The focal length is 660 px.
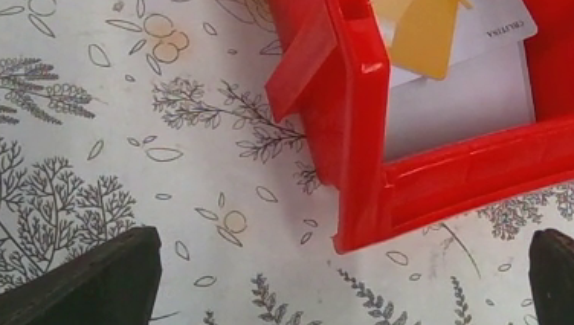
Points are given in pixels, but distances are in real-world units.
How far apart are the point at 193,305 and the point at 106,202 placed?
42mm

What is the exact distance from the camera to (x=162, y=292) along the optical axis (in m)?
0.209

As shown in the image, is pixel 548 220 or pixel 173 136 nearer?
pixel 173 136

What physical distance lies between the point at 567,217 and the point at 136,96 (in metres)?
0.169

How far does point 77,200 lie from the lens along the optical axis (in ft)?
0.687

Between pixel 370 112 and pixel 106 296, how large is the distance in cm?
7.8

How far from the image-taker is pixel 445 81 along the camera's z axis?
23.1cm

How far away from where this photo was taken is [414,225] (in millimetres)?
199

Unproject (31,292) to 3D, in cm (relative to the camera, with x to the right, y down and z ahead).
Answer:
(-4.0, 2.0, 10.7)

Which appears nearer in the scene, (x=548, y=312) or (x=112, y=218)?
(x=548, y=312)

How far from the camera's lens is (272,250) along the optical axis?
0.220 meters

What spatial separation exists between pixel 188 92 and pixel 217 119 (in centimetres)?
1.3

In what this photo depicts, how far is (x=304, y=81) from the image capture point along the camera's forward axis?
192 millimetres

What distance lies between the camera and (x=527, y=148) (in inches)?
8.09

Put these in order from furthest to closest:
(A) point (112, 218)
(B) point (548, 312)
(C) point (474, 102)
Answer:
(C) point (474, 102)
(A) point (112, 218)
(B) point (548, 312)

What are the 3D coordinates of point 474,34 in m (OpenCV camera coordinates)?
(0.068, -0.047, 0.233)

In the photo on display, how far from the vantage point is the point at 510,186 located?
21.1 centimetres

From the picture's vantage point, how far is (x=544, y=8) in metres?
0.240

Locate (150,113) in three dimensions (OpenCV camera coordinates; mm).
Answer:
(-44, -16, 222)

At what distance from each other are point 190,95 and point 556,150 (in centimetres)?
12.5

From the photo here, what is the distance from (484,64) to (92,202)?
14.5cm

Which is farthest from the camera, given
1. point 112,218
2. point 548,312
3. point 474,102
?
point 474,102
